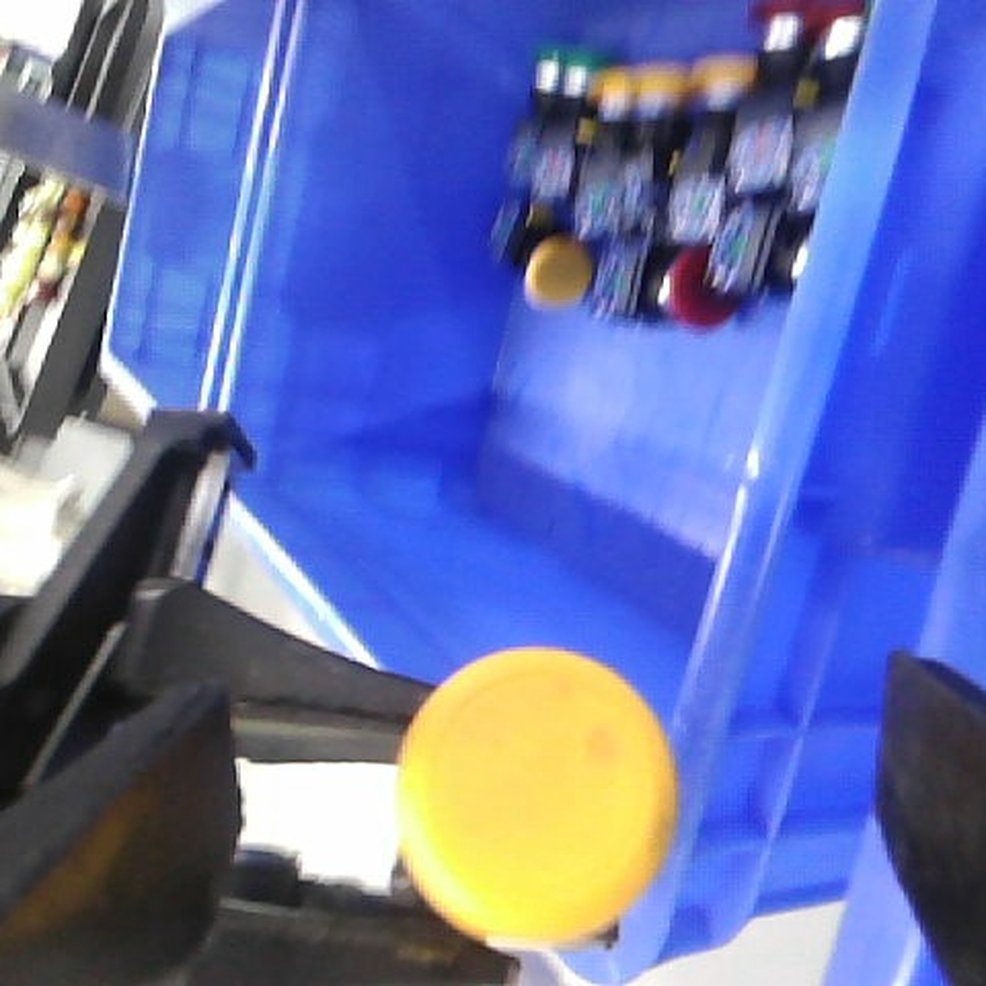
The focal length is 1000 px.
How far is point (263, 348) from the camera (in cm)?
55.5
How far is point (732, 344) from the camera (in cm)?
45.6
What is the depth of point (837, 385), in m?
0.20
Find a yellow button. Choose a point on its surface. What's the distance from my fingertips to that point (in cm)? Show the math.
Where the fingertips would meet: pixel (556, 745), depth ~ 11.7 cm
Yellow button: pixel (535, 789), depth ~ 14.0 cm
Forward = object depth - fingertip depth = 14.0 - 11.7 = 2.3 cm
Right of the fingertips ~ -0.3 cm
Down from the fingertips ~ 1.2 cm
Straight-line distance = sqrt(forward**2 + right**2 + down**2) = sqrt(2.3**2 + (-0.3)**2 + 1.2**2) = 2.6 cm
